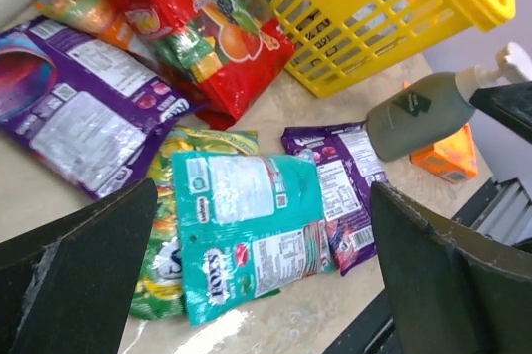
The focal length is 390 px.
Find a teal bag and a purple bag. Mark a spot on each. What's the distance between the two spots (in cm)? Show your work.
Teal bag: pixel (253, 235), depth ≈ 33.5 cm
Purple bag: pixel (91, 113), depth ≈ 30.2 cm
Gap across the image ≈ 16.2 cm
Depth gap = 33.5 - 30.2 = 3.3 cm
Total distance = √(gap across the image² + depth gap²) = √(16.2² + 3.3²) = 16.5 cm
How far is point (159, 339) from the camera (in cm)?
29.8
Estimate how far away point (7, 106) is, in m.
0.28
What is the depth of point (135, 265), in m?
0.13
